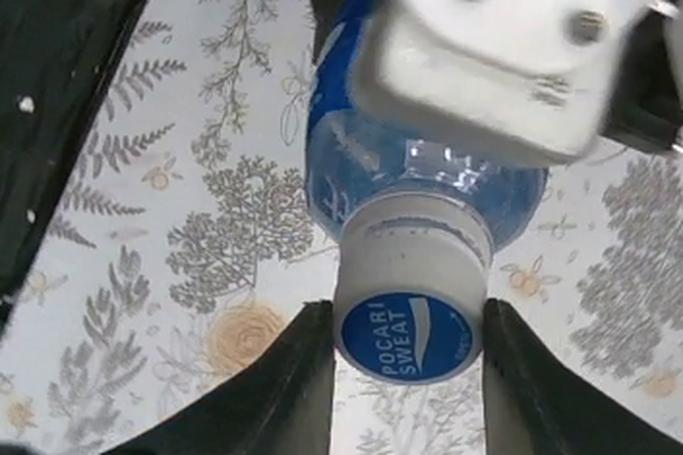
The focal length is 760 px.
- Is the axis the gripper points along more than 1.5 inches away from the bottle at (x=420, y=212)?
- No.
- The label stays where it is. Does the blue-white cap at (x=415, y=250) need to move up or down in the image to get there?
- Down.
